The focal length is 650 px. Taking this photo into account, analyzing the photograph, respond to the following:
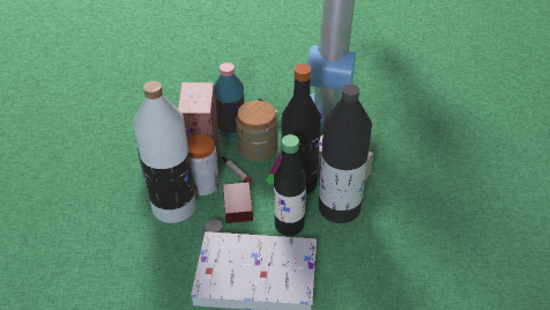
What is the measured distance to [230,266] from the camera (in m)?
1.21

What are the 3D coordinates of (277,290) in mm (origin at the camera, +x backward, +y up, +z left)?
(-1169, -242, -6)

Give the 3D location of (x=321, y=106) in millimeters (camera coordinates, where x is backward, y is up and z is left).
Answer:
(-1483, 109, -107)

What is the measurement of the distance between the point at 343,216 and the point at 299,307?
222 mm

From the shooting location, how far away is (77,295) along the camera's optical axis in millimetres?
1205

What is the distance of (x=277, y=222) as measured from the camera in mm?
1281

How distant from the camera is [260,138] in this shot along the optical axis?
1.38m

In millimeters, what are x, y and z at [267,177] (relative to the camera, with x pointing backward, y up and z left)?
(-1382, -48, 15)

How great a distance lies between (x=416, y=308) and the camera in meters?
1.17

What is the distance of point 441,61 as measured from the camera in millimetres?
1691

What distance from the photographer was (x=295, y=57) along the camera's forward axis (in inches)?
67.12

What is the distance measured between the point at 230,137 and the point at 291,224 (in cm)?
31.1

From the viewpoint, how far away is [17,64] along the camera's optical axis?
66.31 inches

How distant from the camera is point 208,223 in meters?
1.29
